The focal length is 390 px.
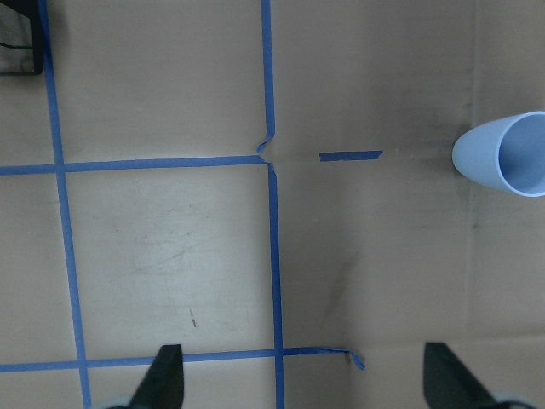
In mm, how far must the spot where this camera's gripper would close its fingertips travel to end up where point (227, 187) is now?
316

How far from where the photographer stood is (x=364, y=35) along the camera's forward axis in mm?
443

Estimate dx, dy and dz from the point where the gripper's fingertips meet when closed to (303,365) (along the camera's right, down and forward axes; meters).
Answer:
(0.023, 0.145, 0.336)

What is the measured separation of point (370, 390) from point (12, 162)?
1.677ft

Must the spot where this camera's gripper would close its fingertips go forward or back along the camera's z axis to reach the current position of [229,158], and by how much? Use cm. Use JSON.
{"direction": "forward", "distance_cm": 29.4}

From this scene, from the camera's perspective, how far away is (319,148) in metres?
0.459

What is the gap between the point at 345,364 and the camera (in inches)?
19.65

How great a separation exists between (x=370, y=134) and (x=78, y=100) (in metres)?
0.331

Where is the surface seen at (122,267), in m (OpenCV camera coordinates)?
(-0.182, 0.075, 0.467)

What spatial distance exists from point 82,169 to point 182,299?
0.191m

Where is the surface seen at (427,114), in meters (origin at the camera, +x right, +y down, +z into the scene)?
(0.177, -0.104, 0.459)

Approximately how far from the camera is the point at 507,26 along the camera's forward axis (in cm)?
44.9

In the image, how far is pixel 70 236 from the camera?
45.8 cm

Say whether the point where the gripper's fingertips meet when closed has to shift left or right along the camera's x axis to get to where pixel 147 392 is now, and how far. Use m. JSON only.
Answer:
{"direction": "left", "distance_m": 0.048}

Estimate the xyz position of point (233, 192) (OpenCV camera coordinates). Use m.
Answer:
(-0.050, -0.014, 0.461)

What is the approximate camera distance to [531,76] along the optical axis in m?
0.459

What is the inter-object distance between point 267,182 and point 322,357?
23.1cm

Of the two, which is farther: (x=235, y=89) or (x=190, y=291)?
(x=190, y=291)

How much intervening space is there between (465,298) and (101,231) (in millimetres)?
451

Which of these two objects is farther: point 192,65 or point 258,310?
point 258,310

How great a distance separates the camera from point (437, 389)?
5.22 inches

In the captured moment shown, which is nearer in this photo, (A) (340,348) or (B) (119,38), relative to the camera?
(B) (119,38)

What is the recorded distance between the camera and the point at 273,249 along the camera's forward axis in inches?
18.62

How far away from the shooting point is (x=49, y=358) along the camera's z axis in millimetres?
478

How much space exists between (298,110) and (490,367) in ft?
1.355
